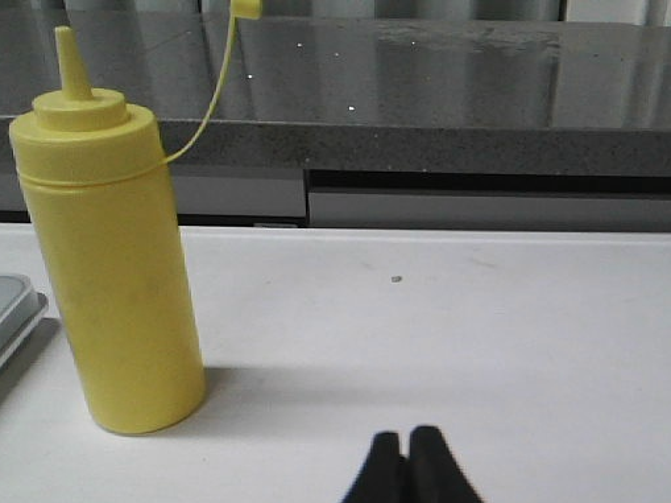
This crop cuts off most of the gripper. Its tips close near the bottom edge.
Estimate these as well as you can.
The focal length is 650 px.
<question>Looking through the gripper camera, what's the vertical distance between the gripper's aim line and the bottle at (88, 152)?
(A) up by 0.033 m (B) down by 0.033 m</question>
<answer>(A) up by 0.033 m</answer>
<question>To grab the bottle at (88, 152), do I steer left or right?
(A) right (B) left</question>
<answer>(B) left</answer>
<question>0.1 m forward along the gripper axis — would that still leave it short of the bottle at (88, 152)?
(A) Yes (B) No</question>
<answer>(A) Yes</answer>
